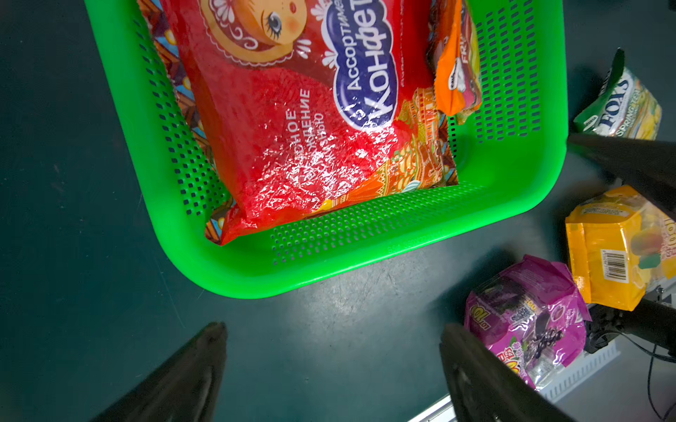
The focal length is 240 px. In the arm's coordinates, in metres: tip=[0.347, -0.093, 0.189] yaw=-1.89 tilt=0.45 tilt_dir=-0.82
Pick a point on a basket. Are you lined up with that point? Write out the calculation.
Basket: at (508, 145)
Spot straight below the gripper: (310, 272)
Offset right in the image: about 0.235 m
Offset up in the image: about 0.101 m
Image right, in the arm's axes = (cos(yaw), sin(yaw)) = (cos(-1.89), sin(-1.89)) = (-0.314, -0.949)
Image up, in the arm's axes = (-sin(yaw), cos(yaw)) = (0.949, -0.314)
Move = offset right * image right + offset up * image up = 0.235 * (-0.314, -0.949) + 0.101 * (0.949, -0.314) = (0.022, -0.255) m
Goal = tip + move = (0.347, -0.093) + (0.022, -0.255) = (0.369, -0.348) m
Distance to move = sqrt(0.022^2 + (-0.255)^2) = 0.256 m
Lined up (within 0.02 m)? 0.256 >= 0.02, so no
